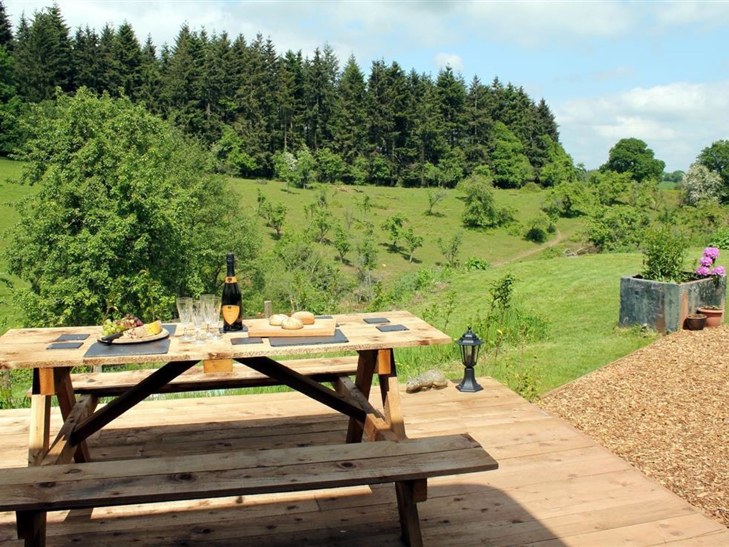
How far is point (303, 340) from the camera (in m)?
2.47
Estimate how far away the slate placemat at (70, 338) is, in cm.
266.6
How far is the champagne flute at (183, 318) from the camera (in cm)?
262.1
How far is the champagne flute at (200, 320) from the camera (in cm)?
259.2
